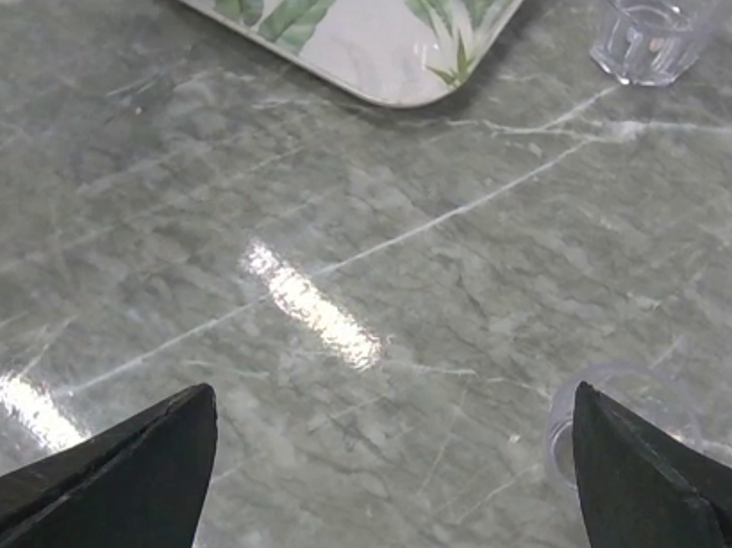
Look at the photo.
- How far is pixel (645,284) from me, looking through this camera? Answer in centimetres.
- Close to 36.6 centimetres.
- How far would I have to move to get from pixel (720,406) to pixel (434,100) in a straight line? Answer in centimetres.
- My estimate is 22.9 centimetres.
- the camera and pixel (434,100) less than 20 centimetres apart?
- no
